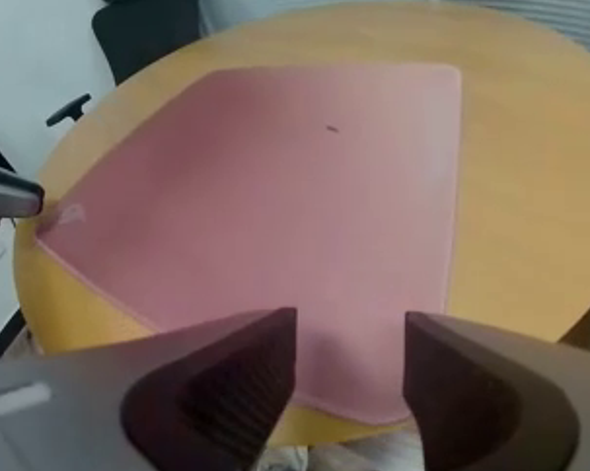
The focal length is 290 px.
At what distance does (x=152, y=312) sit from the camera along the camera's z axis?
206 mm

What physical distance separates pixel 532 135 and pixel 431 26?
38.1 centimetres

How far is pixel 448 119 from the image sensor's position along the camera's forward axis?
0.787 feet

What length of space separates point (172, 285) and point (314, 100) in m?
0.25

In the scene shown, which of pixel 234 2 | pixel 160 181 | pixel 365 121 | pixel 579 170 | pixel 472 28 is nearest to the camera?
pixel 579 170

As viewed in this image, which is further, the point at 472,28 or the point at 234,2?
the point at 234,2

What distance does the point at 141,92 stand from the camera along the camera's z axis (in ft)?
1.76

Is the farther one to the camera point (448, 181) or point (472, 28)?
point (472, 28)

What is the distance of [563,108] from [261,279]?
34.1 cm

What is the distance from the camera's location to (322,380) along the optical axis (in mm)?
151

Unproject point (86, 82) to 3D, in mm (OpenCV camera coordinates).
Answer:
(-1010, -648, 1143)

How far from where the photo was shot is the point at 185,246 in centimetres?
23.7

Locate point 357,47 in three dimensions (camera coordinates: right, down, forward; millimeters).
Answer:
(97, -312, 414)

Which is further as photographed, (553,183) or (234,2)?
(234,2)

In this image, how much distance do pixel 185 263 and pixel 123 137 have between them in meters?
0.31

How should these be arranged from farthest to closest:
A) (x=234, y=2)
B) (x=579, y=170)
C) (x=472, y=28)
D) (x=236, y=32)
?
1. (x=234, y=2)
2. (x=236, y=32)
3. (x=472, y=28)
4. (x=579, y=170)

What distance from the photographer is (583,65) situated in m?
0.24

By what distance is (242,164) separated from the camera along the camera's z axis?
282mm

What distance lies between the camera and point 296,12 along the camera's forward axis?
705mm

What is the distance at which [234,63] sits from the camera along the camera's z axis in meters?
0.50

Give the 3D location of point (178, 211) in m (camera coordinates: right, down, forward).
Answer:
(-0.107, -0.019, 0.266)

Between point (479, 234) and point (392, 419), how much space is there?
0.404ft

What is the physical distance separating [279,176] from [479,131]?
19.2 cm
